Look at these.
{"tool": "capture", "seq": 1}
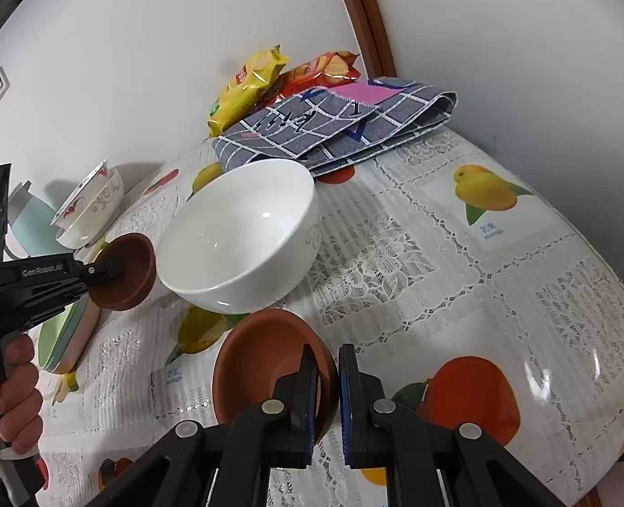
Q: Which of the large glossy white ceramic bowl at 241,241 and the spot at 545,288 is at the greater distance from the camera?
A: the large glossy white ceramic bowl at 241,241
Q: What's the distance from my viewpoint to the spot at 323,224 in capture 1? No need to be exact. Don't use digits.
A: nine inches
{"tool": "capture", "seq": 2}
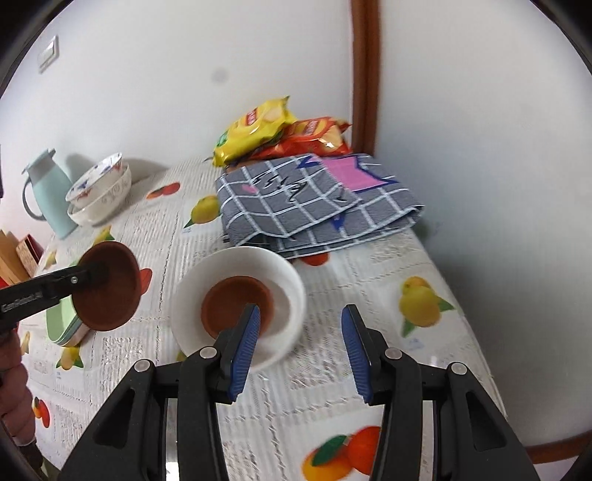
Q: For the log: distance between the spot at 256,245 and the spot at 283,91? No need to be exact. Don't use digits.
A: seventeen inches
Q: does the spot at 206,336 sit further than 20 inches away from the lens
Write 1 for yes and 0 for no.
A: 0
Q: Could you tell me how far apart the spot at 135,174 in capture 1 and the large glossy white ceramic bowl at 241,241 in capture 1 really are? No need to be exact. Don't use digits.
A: twenty inches
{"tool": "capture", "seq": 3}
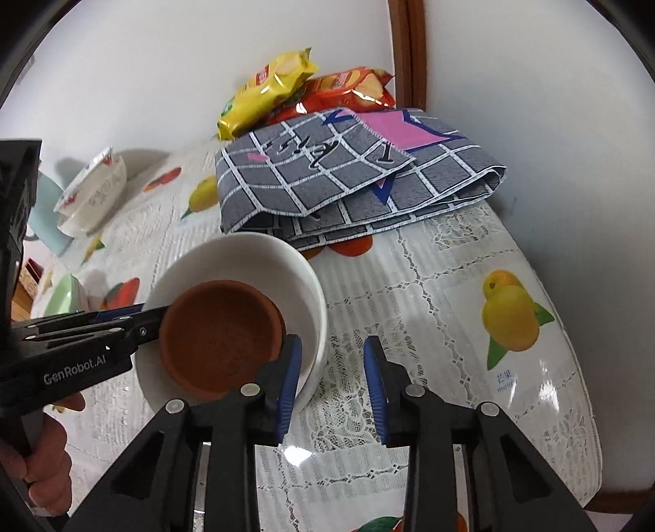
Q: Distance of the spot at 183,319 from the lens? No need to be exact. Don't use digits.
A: five inches
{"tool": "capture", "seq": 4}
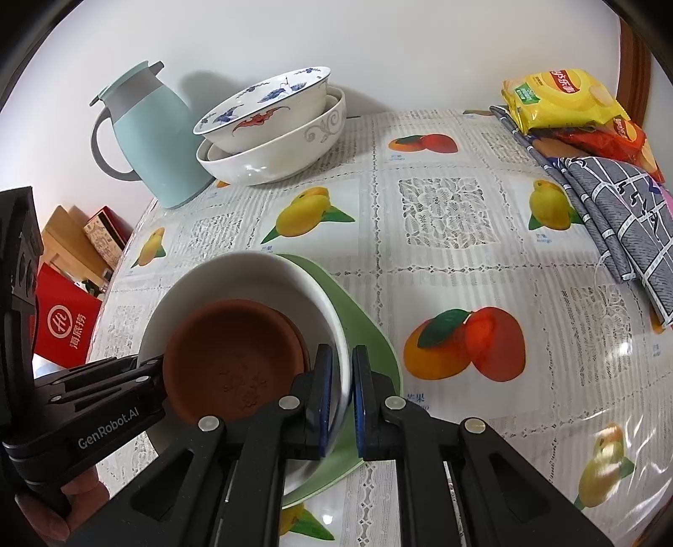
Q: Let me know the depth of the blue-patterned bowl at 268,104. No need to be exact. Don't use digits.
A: seven inches
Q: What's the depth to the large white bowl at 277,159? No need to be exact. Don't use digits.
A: nine inches
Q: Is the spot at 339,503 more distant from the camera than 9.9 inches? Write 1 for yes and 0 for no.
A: 0
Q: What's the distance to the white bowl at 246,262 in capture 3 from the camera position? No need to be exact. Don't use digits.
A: six inches
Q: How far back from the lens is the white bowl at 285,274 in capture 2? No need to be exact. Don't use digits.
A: eight inches
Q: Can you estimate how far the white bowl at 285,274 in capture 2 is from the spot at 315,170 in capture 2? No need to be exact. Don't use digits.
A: eight inches
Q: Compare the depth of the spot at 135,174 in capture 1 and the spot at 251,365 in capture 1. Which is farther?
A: the spot at 135,174 in capture 1
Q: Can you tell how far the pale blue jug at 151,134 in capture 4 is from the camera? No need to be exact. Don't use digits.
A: nine inches
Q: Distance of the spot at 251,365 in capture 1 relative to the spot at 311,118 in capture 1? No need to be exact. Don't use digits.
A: twelve inches
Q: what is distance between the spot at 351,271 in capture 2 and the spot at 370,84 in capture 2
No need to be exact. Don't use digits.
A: nineteen inches
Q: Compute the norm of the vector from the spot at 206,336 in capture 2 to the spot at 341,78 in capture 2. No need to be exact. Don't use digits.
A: twenty-four inches
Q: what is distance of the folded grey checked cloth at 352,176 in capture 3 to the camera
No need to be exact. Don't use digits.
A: eight inches
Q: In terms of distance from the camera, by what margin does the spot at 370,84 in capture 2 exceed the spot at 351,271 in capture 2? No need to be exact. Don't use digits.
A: seven inches
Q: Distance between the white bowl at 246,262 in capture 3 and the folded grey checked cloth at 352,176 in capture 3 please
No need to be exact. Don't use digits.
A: five inches
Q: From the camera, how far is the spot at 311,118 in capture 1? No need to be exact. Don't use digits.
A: thirteen inches
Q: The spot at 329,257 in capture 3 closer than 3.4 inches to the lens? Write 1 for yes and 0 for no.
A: 0
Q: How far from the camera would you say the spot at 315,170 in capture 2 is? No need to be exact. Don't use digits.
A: thirteen inches
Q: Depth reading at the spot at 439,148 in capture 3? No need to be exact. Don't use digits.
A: eight inches
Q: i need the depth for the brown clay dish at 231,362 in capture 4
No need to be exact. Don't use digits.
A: five inches
